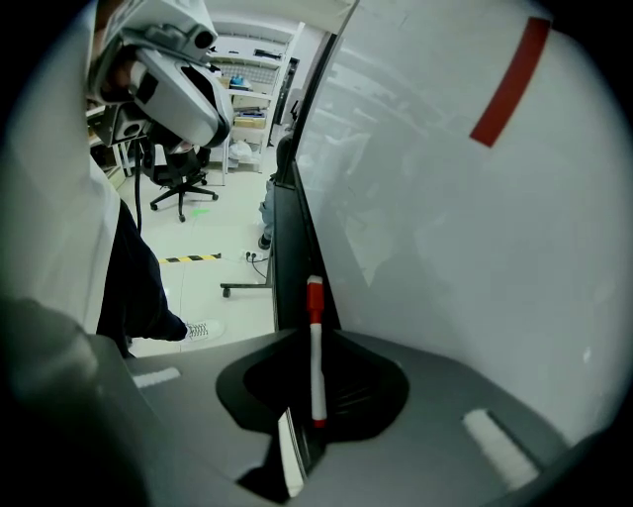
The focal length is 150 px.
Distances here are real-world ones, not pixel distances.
What's the spatial distance between point (338, 231) and point (363, 209)? No need to be exact.
0.03 metres
Has point (208, 144) got more than 0.2 metres of space between it and the camera?
No
Camera-to-point (227, 321) range? No need to be exact.
0.70 metres
In terms of depth, which comes first from the camera: point (243, 170) or point (363, 301)?
Point (363, 301)
I want the one farther from the camera, point (177, 263) or point (338, 231).
Point (177, 263)
